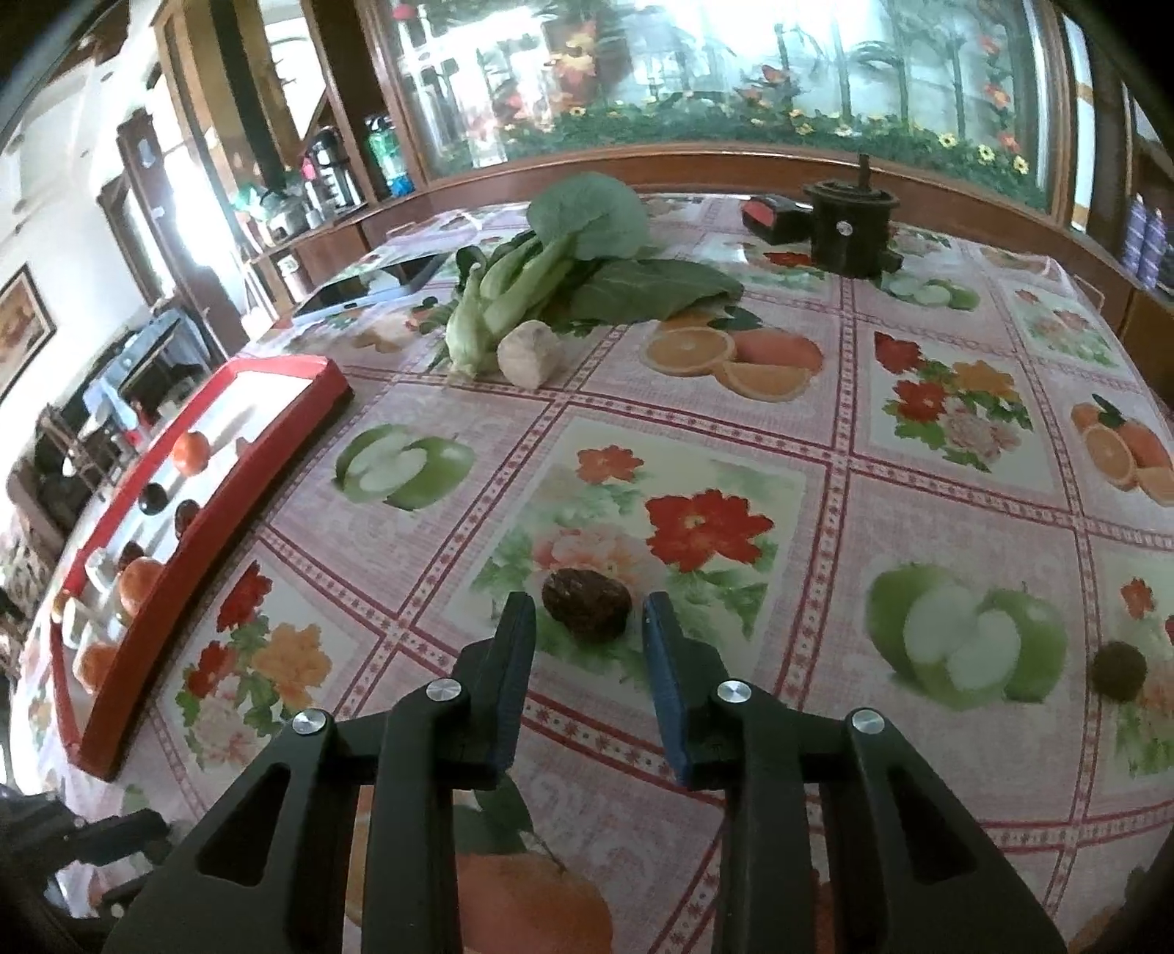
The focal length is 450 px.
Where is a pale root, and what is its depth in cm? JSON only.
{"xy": [530, 353], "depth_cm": 19.8}
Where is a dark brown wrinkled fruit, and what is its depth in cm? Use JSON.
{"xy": [588, 604], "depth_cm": 12.2}
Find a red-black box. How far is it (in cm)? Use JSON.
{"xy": [771, 213], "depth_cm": 27.8}
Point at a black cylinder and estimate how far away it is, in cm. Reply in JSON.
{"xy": [852, 224], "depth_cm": 21.8}
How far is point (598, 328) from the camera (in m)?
0.238
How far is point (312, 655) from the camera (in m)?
0.139
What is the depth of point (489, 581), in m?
0.148
